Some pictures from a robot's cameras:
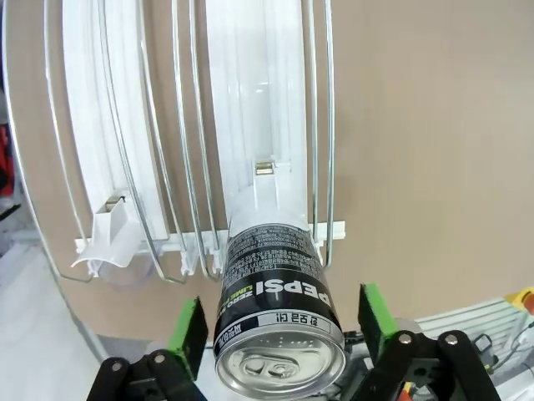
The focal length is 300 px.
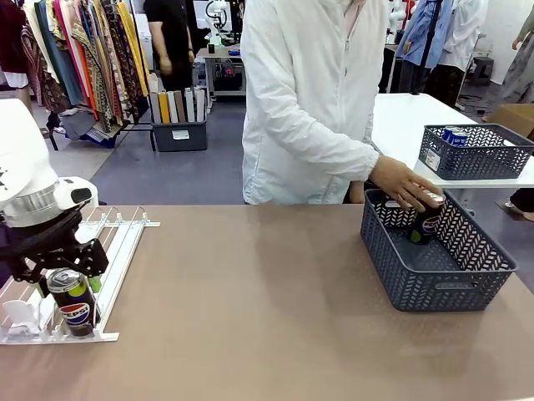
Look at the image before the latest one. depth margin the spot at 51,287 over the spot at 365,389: 118.8cm
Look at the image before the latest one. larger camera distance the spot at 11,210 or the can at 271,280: the spot at 11,210
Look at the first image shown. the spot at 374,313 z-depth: 11.7cm
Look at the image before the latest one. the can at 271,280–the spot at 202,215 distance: 13.5cm
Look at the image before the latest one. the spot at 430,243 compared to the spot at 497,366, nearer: the spot at 430,243
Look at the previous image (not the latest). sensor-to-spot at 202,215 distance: 24.2cm
